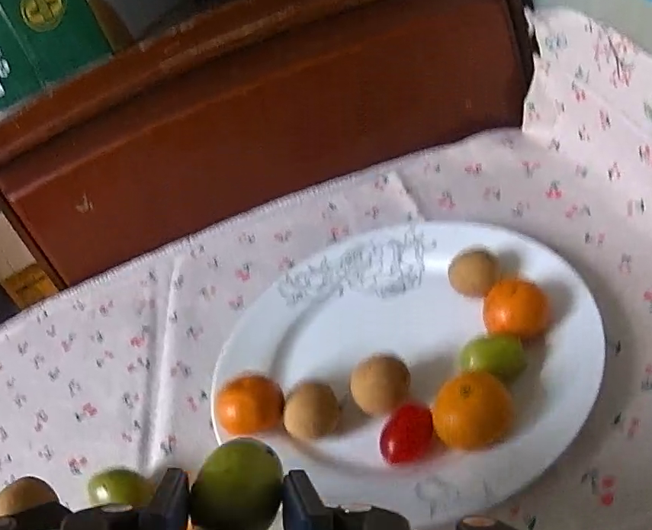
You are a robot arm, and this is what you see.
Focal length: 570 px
- How far does the camera sit from point (x=562, y=383)? (Unit: mm) Roughly is fine.
= 235
- Tell me the distance from the viewpoint to point (x=565, y=168). (Unit: mm) Roughly is fine.
= 380
- Point (x=364, y=194) or the smooth green fruit at (x=237, y=502): which one is farther away from the camera?
= point (x=364, y=194)
- which is nearer, point (x=539, y=142) or point (x=224, y=339)
= point (x=224, y=339)
- Give me the range from the camera to point (x=196, y=303). (Unit: mm) Roughly is fine.
= 390
